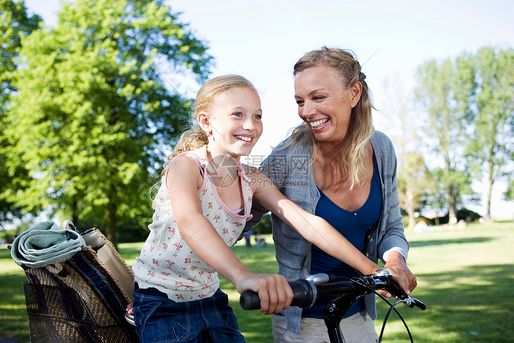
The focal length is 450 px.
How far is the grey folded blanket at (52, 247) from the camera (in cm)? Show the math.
Endpoints: (10, 255), (79, 234)
True size: about 33.2 cm
Size in pixels = sqrt((79 - 10)^2 + (255 - 234)^2) = 72 px
Distance from the camera = focal length * true size / size in pixels = 450 * 33.2 / 72 = 207.5 cm
